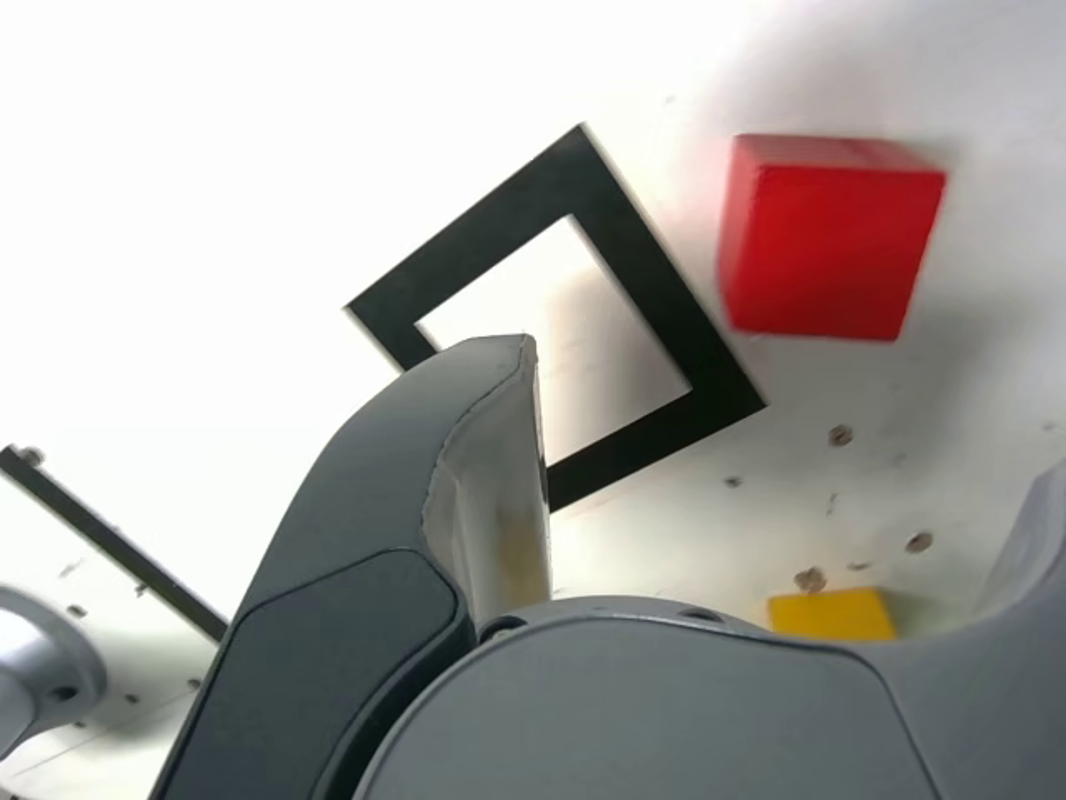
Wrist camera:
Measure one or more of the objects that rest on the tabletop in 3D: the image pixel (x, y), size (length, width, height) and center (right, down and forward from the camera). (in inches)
- red cube: [820, 237]; [1.6, 1.6, 1.6]; [2.7, -1.7, 6.5] in

